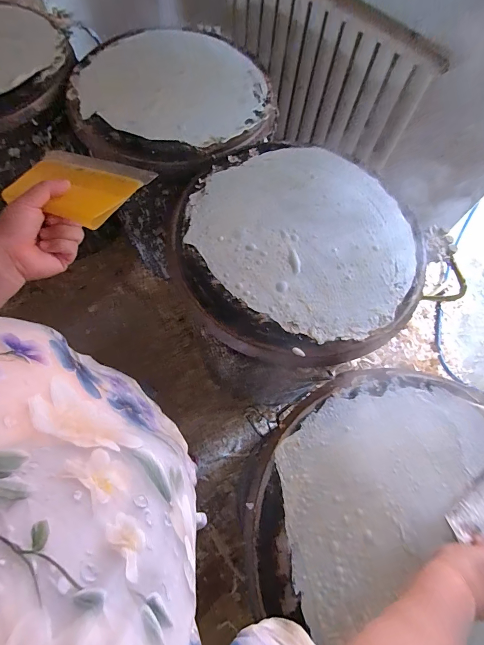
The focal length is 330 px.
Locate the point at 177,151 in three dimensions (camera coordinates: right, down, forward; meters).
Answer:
(-0.164, -0.436, 0.852)

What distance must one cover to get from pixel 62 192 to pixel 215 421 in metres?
1.07

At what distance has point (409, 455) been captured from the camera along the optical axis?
1.943 feet

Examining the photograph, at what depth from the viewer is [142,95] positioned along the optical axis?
35.11 inches

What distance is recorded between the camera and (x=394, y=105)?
3.575 ft

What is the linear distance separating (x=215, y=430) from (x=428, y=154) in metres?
1.23

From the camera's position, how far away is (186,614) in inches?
8.63

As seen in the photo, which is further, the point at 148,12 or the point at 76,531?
the point at 148,12

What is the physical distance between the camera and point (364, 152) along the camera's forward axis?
49.89 inches

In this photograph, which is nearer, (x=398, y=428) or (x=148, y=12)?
(x=398, y=428)

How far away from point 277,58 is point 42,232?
1.31 meters

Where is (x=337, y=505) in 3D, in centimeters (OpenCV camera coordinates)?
(16.0, 30.6, 55.9)

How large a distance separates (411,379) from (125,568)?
0.61 metres

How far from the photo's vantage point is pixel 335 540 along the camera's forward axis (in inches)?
21.20

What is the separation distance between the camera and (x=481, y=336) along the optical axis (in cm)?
140.9

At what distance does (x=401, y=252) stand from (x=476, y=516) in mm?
505

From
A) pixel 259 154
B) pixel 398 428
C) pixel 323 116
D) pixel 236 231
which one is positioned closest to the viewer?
pixel 398 428

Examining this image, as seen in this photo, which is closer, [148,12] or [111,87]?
[111,87]

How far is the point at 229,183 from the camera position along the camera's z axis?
2.609 ft

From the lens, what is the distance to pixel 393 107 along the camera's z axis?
109.6 centimetres

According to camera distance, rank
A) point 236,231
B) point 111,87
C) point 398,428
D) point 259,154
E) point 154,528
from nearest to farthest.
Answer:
point 154,528, point 398,428, point 236,231, point 259,154, point 111,87

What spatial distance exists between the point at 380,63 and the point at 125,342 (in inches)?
53.32

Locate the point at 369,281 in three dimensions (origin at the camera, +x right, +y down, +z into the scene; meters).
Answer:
(0.271, -0.087, 0.710)
